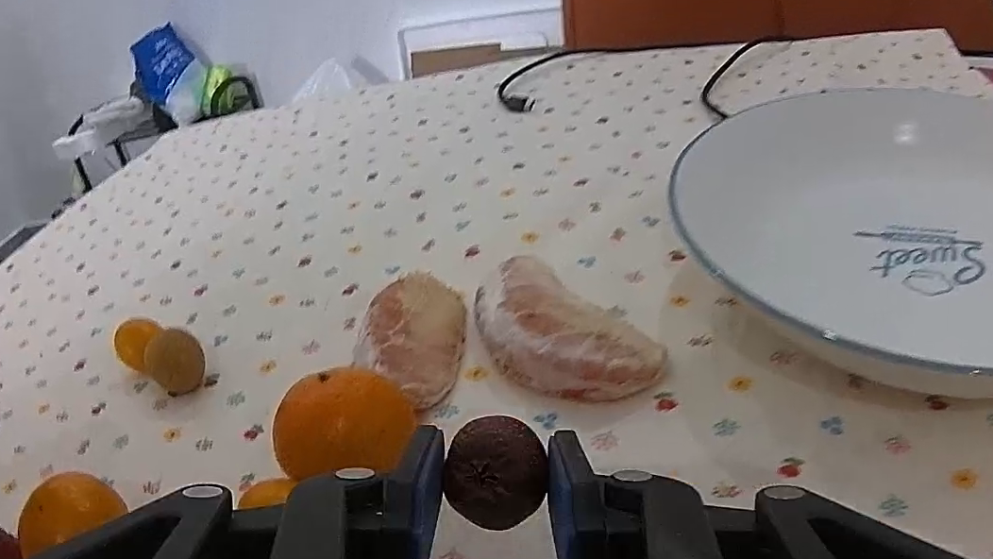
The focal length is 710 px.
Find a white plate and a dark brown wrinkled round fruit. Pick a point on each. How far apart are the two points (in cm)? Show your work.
White plate: pixel (954, 245), depth: about 24.7 cm
Dark brown wrinkled round fruit: pixel (498, 463), depth: about 12.2 cm
Offset across the image: about 19.2 cm
Depth offset = 24.7 - 12.2 = 12.5 cm
Distance = sqrt(offset across the image^2 + depth offset^2) = sqrt(19.2^2 + 12.5^2) = 22.9 cm
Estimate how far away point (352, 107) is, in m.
0.550
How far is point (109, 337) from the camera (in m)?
0.318
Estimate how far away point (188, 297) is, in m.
0.336
